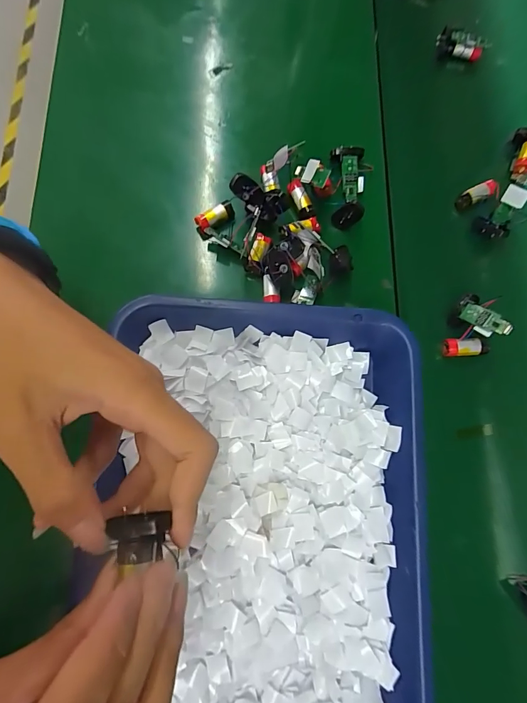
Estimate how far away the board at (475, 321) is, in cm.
32.3
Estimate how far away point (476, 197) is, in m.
0.361
